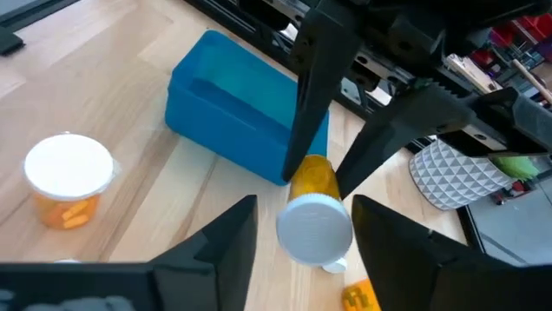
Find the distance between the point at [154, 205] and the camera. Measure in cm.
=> 25.5
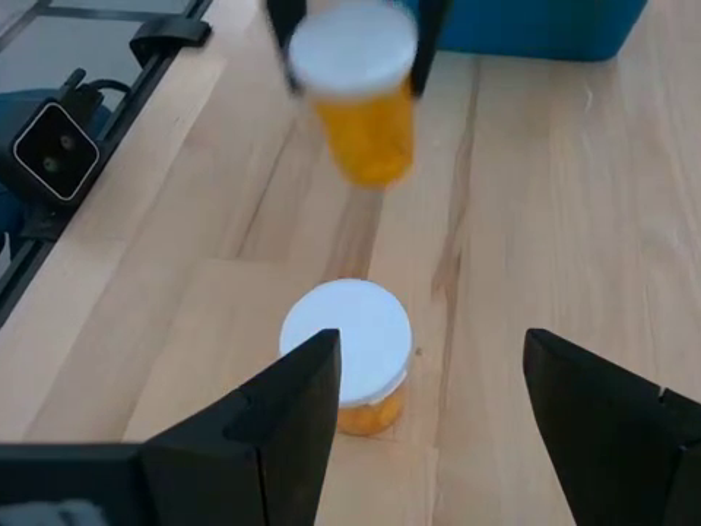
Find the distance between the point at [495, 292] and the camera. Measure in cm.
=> 23.3
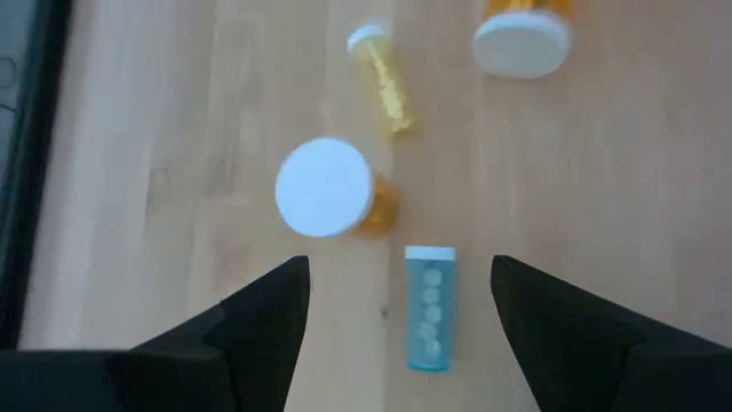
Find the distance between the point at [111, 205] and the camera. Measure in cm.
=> 28.3
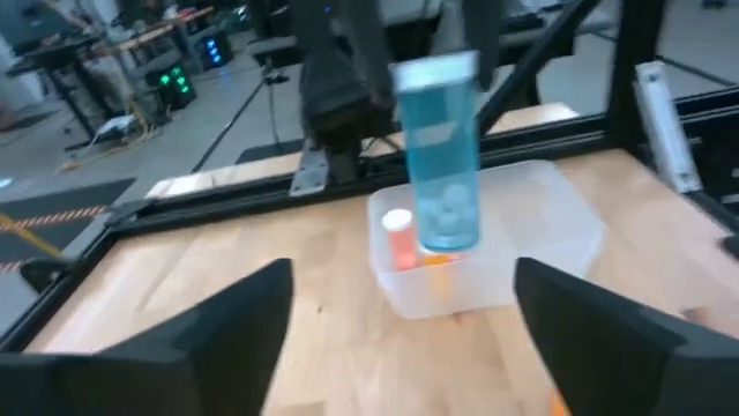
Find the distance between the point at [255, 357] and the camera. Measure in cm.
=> 8.2
